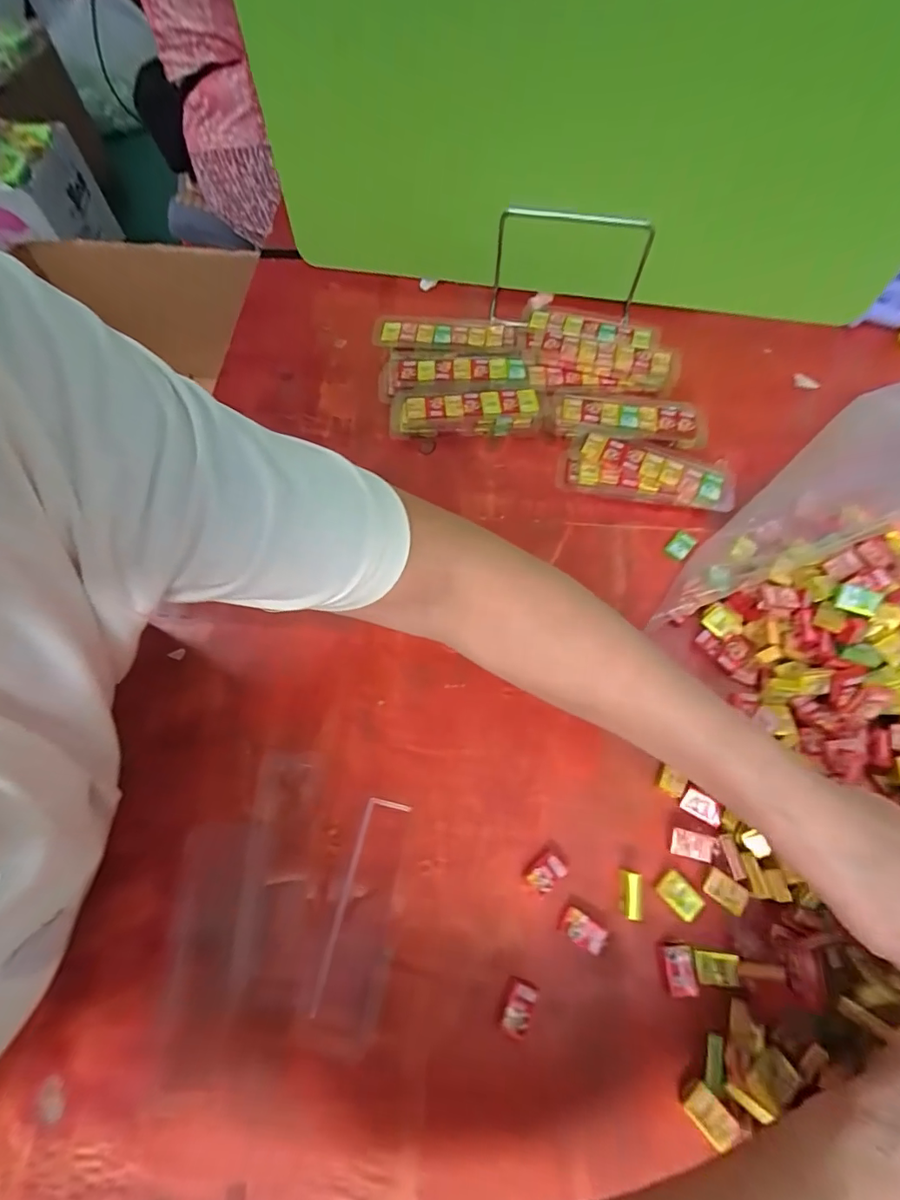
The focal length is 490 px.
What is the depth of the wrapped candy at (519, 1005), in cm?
28.4
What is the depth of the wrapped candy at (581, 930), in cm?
30.1
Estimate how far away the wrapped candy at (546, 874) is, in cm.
31.2
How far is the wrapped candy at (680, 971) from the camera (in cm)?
29.1
